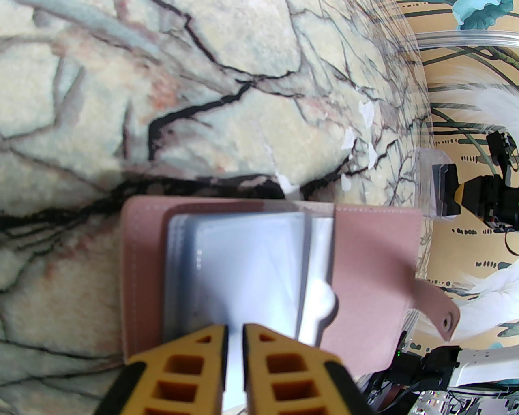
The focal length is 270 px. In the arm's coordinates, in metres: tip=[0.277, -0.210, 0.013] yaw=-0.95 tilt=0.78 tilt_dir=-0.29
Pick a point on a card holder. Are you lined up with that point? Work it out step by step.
Card holder: pixel (372, 260)
Spot straight below the gripper: (207, 316)
Gap right in the picture ≈ 0.077 m
Gap up in the picture ≈ 0.015 m
Picture right, in the arm's axes = (cos(yaw), sin(yaw)) = (cos(-0.95), sin(-0.95)) = (0.582, -0.813)
Picture up, in the arm's axes = (-sin(yaw), cos(yaw)) = (0.813, 0.582)
Move = gap right * picture right + gap up * picture up = 0.077 * (0.582, -0.813) + 0.015 * (0.813, 0.582) = (0.057, -0.054) m
New position = tip + move = (0.277, -0.210) + (0.057, -0.054) = (0.334, -0.264) m
Length of the move = sqrt(0.057^2 + (-0.054)^2) = 0.079 m
Lined up (within 0.02 m)? 0.079 >= 0.02, so no
